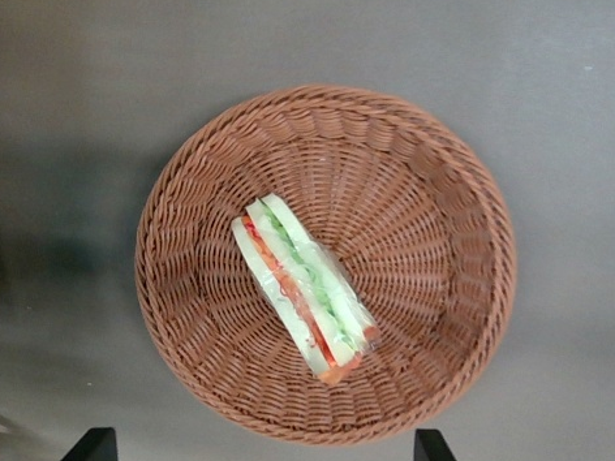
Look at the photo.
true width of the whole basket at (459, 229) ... 0.290 meters.
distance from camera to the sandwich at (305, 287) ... 0.354 meters.
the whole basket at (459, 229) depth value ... 0.402 meters.
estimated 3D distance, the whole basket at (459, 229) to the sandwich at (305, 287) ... 0.138 meters.
